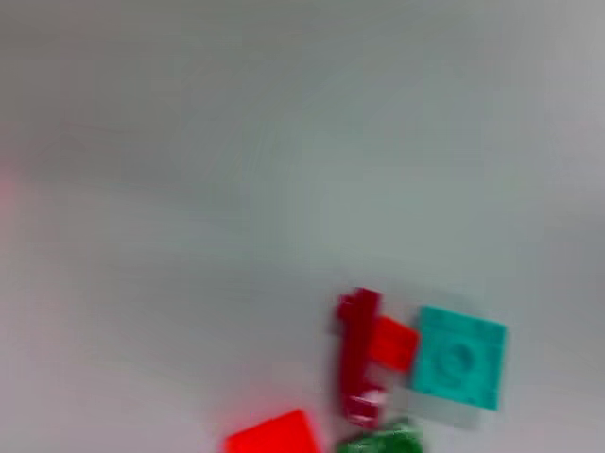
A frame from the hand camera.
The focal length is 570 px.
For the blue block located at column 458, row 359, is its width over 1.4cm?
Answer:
Yes.
